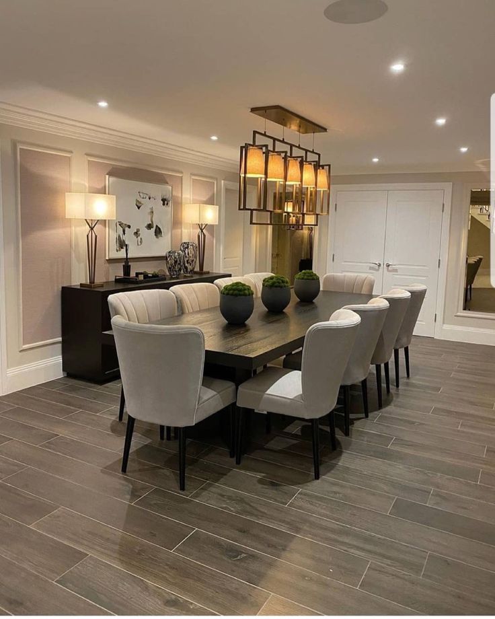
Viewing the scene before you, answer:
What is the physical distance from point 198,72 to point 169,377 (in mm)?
1802

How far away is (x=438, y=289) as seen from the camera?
7125 mm

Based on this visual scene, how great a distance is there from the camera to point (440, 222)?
6984 mm

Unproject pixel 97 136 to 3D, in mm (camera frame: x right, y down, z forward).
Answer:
(-1439, -1651, 4883)

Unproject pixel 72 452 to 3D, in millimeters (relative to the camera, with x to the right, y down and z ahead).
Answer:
(-1097, 898, 3205)

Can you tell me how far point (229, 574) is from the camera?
2.10m

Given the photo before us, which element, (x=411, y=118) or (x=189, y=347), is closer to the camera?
(x=189, y=347)

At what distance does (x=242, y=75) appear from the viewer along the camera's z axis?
305cm

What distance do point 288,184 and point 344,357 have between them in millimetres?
1969

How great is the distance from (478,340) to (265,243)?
3.56 meters

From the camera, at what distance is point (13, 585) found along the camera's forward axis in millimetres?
2004

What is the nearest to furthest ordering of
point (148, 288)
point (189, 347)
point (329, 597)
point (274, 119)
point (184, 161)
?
point (329, 597), point (189, 347), point (274, 119), point (148, 288), point (184, 161)

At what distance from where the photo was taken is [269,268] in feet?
28.5

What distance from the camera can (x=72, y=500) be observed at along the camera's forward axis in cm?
265

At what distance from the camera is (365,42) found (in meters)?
2.50

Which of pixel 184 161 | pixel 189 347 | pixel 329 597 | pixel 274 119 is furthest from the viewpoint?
pixel 184 161

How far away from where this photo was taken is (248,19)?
225 cm

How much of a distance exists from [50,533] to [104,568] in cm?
40

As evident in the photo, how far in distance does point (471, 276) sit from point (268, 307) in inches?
162

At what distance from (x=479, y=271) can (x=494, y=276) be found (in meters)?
0.23

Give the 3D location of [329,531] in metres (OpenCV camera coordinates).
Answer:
(0.39, 1.06, 2.43)

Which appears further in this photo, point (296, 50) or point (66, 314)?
point (66, 314)

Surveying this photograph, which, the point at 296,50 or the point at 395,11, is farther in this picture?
the point at 296,50
